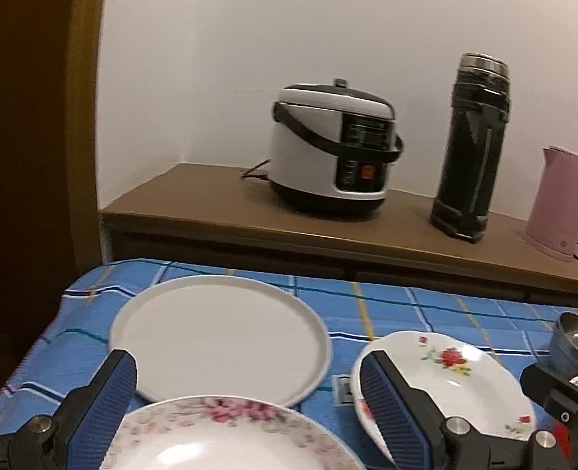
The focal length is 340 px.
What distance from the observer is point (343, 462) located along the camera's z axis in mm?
170

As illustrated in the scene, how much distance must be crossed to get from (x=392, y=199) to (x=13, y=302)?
77.0 cm

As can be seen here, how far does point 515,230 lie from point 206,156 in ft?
2.625

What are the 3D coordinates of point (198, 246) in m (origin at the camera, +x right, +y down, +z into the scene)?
(-0.127, 0.015, 0.466)

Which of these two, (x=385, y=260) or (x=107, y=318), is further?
(x=385, y=260)

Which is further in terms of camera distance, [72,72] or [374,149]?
[374,149]

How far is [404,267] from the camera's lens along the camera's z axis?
1.557 feet

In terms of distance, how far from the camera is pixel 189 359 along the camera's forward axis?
0.864 ft

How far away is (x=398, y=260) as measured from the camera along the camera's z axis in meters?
0.465

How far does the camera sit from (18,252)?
37.2 cm

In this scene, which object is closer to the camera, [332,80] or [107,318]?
[107,318]

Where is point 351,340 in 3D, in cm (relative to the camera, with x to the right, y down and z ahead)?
(6.4, 10.3, 32.3)

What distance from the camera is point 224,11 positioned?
0.687m

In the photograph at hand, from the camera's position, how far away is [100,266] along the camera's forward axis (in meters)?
0.406

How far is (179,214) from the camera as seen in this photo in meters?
0.467

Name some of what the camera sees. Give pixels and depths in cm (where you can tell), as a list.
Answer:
- plain grey round plate [218,338]: 29.7 cm
- steel bowl [576,341]

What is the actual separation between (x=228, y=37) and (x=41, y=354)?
763mm

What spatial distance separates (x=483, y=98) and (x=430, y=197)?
40.6 centimetres
